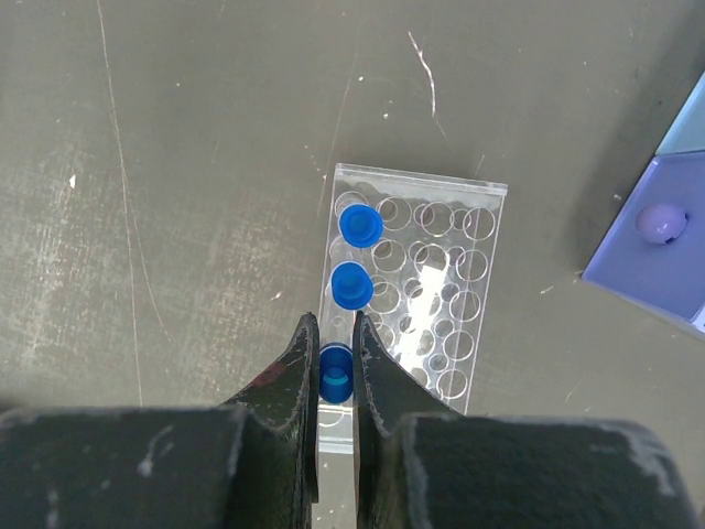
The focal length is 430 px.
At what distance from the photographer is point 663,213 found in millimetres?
187

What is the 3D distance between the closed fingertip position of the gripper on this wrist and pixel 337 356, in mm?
43

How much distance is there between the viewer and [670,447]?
0.256 metres

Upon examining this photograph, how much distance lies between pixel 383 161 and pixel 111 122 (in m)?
0.133

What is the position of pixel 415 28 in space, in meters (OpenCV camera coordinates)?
(0.031, -0.116, 0.207)

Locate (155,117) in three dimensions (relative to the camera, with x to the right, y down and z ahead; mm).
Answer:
(-94, -72, 206)

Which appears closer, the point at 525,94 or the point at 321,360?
the point at 321,360

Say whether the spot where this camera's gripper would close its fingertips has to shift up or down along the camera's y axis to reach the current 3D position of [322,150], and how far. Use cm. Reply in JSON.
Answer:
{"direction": "up", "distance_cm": 7.8}

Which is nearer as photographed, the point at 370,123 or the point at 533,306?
the point at 370,123

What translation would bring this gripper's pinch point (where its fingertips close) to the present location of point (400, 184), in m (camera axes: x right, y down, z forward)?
(0.028, -0.062, 0.069)

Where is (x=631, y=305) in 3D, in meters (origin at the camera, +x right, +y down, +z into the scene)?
(0.156, 0.021, 0.239)

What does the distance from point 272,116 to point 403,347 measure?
0.136 metres

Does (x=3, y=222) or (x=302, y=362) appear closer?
(x=302, y=362)

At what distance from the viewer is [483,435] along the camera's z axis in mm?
34

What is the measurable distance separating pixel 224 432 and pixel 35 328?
0.790ft

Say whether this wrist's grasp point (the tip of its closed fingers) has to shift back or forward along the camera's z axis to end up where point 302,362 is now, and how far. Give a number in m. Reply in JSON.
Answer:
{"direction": "back", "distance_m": 0.048}

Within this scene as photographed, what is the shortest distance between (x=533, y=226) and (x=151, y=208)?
196mm

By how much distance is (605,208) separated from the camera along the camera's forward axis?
228 millimetres

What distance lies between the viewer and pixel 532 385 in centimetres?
24.3

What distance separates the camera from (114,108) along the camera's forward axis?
204 millimetres

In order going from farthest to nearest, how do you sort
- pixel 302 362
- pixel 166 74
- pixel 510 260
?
1. pixel 510 260
2. pixel 166 74
3. pixel 302 362

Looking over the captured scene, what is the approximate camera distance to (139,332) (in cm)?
22.3

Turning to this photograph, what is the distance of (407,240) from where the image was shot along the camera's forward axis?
223 mm

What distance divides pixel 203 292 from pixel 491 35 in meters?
0.193

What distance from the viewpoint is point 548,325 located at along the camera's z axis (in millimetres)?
237

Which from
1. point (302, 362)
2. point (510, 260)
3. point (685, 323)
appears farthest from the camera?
point (510, 260)

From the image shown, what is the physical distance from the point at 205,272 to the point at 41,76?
11.8 cm
